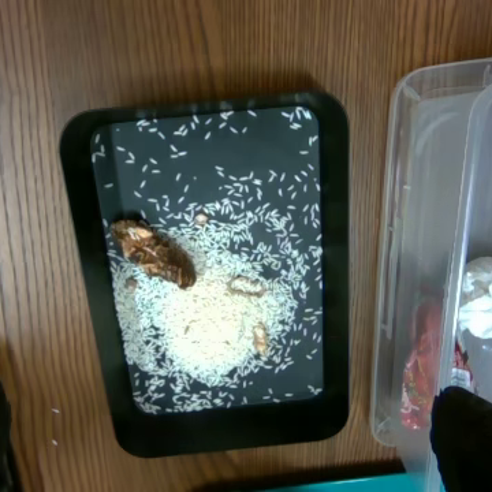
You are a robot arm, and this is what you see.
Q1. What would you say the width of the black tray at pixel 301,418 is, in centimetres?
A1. 20.5 cm

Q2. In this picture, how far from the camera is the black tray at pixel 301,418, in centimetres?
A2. 39.2 cm

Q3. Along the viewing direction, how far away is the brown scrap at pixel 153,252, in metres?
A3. 0.327 m

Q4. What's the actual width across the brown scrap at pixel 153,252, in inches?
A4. 1.1 in

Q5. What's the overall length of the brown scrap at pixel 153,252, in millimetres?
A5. 75 mm

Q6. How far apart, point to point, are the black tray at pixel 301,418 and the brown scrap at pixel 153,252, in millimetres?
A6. 202 mm

